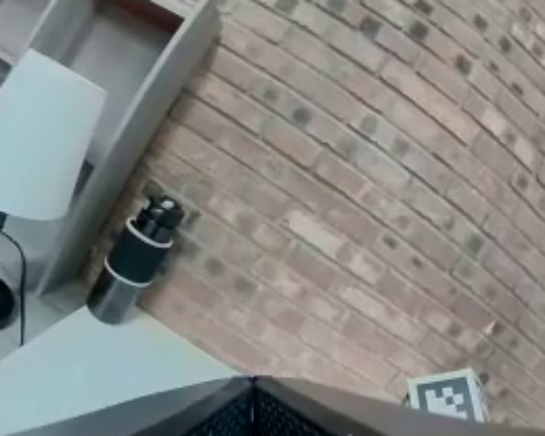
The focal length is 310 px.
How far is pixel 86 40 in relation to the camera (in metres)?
0.55

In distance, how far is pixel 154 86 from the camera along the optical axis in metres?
0.47

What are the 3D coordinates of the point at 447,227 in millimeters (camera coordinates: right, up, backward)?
(367, -19, -626)

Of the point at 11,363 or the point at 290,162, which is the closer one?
the point at 11,363

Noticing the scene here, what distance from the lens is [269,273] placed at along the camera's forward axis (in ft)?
2.08

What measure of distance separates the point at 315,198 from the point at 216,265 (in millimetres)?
239

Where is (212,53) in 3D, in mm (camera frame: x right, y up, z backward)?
(-116, 331, -588)

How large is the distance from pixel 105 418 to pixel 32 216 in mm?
347

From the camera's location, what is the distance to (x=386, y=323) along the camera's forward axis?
64.6cm

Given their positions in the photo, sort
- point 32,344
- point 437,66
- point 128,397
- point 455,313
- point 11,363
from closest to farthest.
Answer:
point 11,363
point 32,344
point 128,397
point 437,66
point 455,313

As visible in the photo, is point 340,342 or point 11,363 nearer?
point 11,363

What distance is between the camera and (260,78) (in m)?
0.59

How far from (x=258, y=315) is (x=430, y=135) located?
1.682 feet

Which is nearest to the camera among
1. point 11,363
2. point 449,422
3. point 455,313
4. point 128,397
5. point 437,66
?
point 449,422

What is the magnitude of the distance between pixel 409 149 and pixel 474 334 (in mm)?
452

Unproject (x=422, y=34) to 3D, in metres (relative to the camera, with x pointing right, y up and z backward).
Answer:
(0.317, 0.383, -0.585)

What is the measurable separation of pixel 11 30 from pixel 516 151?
1.18 m

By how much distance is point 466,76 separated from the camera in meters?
0.59

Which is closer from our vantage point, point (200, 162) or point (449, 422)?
point (449, 422)

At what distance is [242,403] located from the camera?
0.307 feet

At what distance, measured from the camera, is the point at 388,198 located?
619mm

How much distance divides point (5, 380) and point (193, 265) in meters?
0.39

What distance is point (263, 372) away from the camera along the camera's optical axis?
0.66 metres
